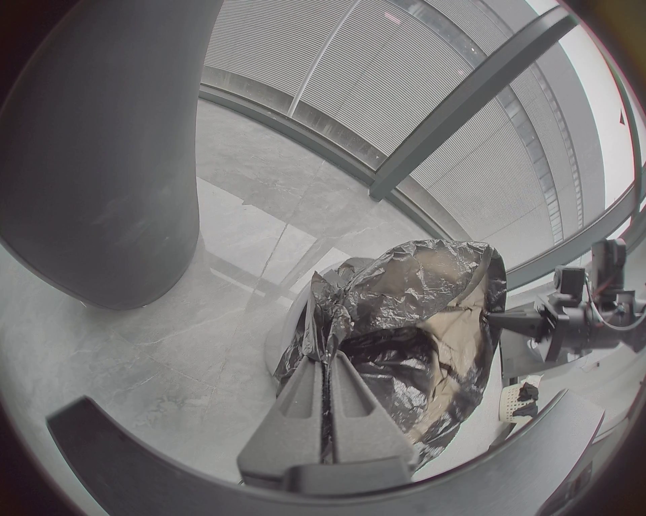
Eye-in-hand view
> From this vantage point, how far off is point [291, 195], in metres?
I'd estimate 0.552 metres.
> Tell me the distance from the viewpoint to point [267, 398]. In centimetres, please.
Its depth is about 28.1 centimetres.
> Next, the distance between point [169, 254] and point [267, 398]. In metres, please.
Around 0.320 metres.
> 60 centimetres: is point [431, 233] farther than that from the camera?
yes
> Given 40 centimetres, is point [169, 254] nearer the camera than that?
yes
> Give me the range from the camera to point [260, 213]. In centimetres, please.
Approximately 46.4 centimetres.
